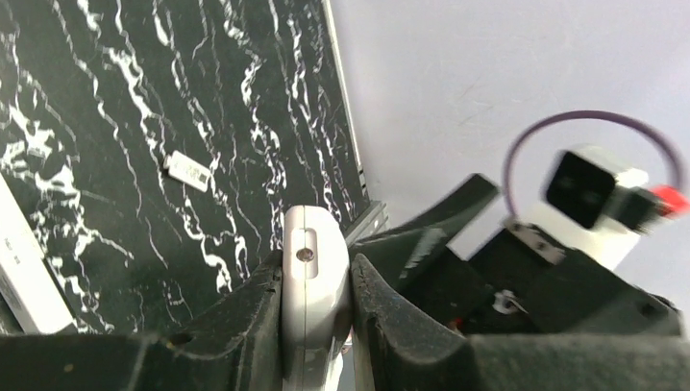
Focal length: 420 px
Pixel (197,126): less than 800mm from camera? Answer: yes
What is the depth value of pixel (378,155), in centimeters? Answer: 81.7
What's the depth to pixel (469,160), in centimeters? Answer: 74.3
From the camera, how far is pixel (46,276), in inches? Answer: 10.6
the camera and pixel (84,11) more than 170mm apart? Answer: yes
